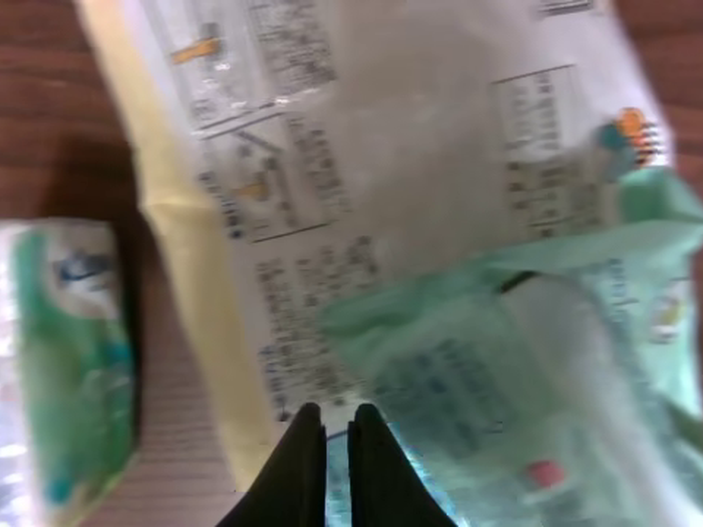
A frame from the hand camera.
what depth is the pale yellow packet at pixel (344, 174) at
(Unit: cm) Digits only. -> 10.6
Range to the small green-and-white tissue pack at pixel (8, 365)? (Unit: cm) Digits only. -> 9.6
Which is closer to where the photo was taken from, the spot at pixel (497, 201) or the spot at pixel (62, 212)? -> spot at pixel (497, 201)
the spot at pixel (150, 382) further from lens than the crumpled green packet at pixel (549, 382) -> yes
Give the depth of the spot at pixel (385, 37) relative to the camera. (Unit: cm) Digits only. -> 9.9
